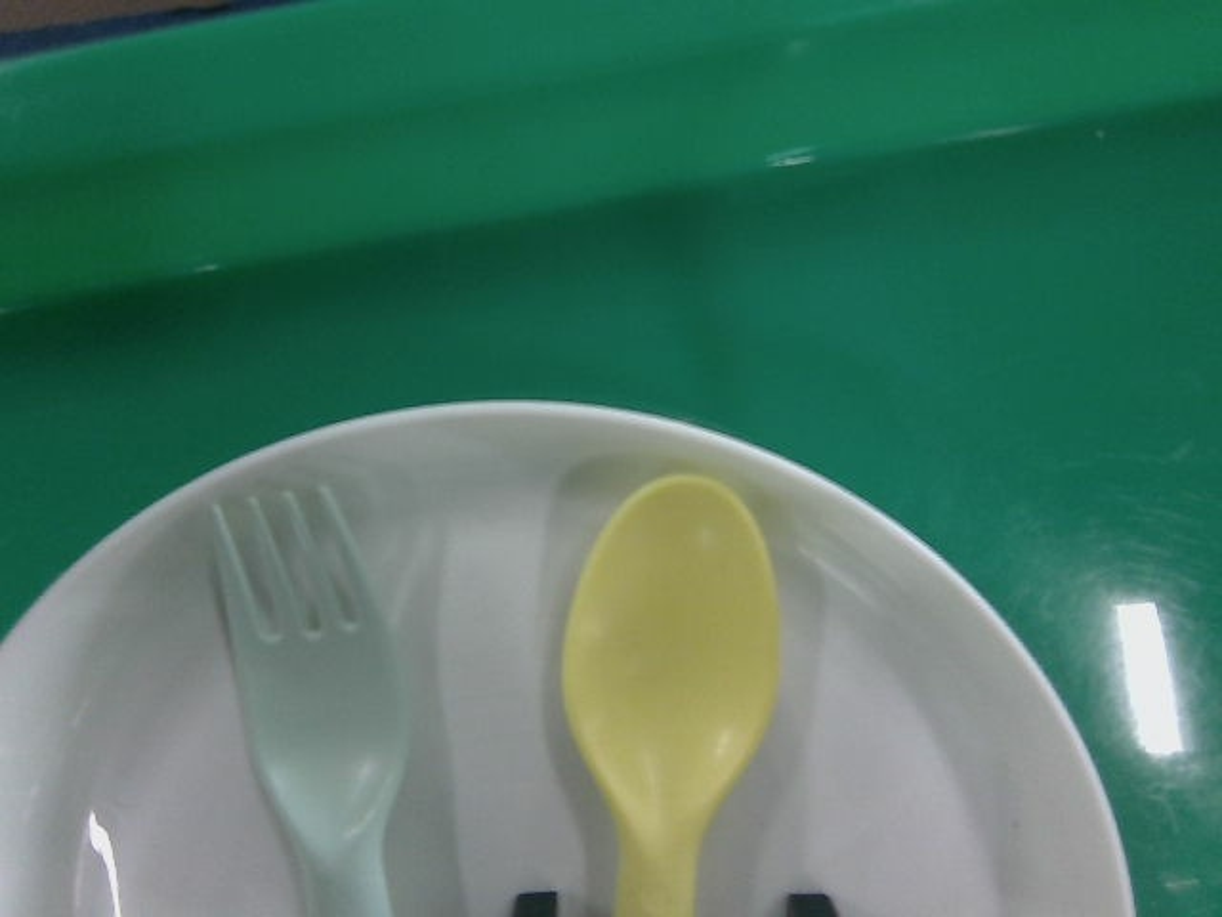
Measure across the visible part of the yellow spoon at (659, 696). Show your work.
Physical size ≈ 3.3 cm
Edge pixels: (564, 696), (776, 696)
Size in the image = 776 - 564 = 212 px
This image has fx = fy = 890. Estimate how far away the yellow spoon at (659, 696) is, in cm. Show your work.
Depth = focal length × physical size / size in the image = 890 × 3.3 / 212 = 13.9 cm
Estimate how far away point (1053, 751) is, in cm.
13.1
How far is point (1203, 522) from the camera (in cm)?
14.9
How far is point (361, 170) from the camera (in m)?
0.125
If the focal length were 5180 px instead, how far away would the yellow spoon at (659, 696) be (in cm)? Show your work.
Depth = focal length × physical size / size in the image = 5180 × 3.3 / 212 = 80.6 cm
